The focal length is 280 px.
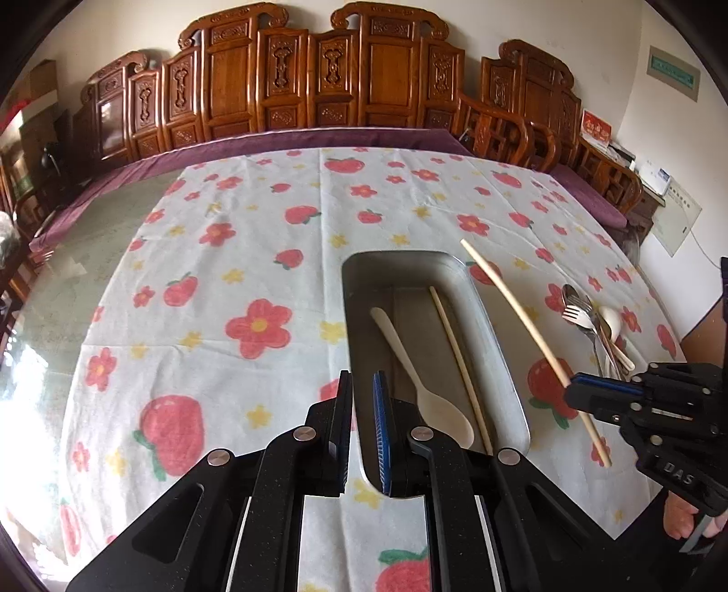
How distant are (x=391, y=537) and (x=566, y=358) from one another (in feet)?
0.876

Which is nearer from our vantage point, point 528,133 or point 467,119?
point 528,133

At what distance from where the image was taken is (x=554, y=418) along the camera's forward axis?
21.9 cm

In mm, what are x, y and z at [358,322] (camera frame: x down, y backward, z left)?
(12, -275, 5)

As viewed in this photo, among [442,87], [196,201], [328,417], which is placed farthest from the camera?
[442,87]

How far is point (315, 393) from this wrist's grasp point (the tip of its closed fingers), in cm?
11.3

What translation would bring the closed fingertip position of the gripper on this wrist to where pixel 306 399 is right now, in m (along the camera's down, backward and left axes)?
(0.041, -0.095, 0.048)

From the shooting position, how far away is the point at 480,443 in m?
0.205

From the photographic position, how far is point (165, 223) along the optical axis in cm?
37.1

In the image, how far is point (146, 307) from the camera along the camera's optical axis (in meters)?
0.268

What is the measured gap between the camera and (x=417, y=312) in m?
0.288

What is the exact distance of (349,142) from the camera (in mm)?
878

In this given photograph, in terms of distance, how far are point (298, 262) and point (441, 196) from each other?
11.17 inches

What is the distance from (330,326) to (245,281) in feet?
0.389

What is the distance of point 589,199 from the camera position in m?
0.812

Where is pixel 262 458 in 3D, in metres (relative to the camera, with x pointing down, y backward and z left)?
(0.043, -0.069, 0.029)

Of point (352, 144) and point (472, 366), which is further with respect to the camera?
point (352, 144)

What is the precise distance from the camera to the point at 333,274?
1.034 ft

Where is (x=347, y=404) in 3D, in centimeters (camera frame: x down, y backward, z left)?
(3.5, -9.8, 0.6)

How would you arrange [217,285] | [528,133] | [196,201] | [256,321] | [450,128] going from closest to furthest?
[256,321]
[217,285]
[196,201]
[528,133]
[450,128]

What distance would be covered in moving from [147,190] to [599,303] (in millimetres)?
917

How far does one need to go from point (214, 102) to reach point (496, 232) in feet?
4.146

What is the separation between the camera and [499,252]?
367 mm

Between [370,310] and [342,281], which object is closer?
[342,281]

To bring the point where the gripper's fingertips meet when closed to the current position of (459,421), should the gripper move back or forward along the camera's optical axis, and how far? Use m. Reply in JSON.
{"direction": "forward", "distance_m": 0.073}

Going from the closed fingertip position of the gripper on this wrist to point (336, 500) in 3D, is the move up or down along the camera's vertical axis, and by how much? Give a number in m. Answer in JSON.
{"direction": "down", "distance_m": 0.109}

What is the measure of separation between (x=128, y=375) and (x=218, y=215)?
0.277 m
